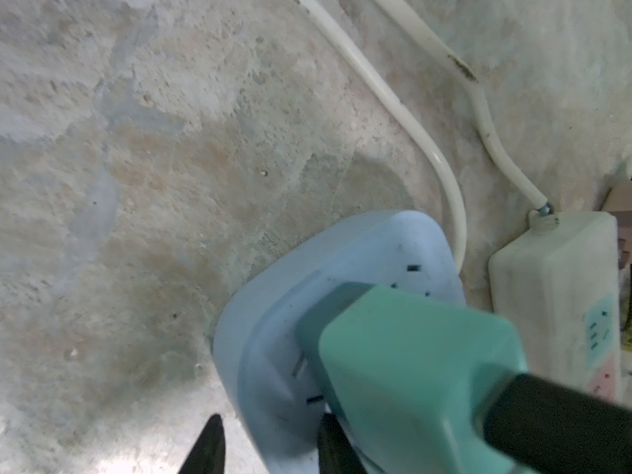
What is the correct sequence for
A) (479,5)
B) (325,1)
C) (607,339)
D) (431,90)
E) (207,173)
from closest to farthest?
1. (207,173)
2. (325,1)
3. (431,90)
4. (479,5)
5. (607,339)

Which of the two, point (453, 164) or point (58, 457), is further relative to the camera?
point (453, 164)

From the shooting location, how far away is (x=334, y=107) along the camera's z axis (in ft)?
0.423

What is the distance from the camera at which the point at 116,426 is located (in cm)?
8.6

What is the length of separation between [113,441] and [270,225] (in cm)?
8.6

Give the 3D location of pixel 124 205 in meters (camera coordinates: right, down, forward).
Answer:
(-0.060, -0.009, 0.087)

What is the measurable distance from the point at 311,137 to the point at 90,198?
0.081 meters

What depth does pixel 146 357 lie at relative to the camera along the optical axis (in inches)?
3.57

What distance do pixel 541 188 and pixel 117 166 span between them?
250 mm

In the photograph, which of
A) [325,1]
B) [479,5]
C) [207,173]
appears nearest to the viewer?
[207,173]

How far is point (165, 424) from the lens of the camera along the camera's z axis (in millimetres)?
94

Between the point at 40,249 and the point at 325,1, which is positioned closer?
the point at 40,249

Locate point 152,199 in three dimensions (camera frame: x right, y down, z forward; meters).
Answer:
(-0.053, -0.011, 0.091)

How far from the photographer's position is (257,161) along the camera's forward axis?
0.363ft

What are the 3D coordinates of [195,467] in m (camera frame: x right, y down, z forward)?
(-0.029, 0.051, 0.066)

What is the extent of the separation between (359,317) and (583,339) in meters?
0.189

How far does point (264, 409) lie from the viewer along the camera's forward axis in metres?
0.084

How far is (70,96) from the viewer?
78mm

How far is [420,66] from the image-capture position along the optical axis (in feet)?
0.513

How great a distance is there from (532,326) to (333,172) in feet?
0.458

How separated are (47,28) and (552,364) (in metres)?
0.256

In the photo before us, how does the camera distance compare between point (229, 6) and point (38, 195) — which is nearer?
point (38, 195)

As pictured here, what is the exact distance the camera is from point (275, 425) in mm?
86
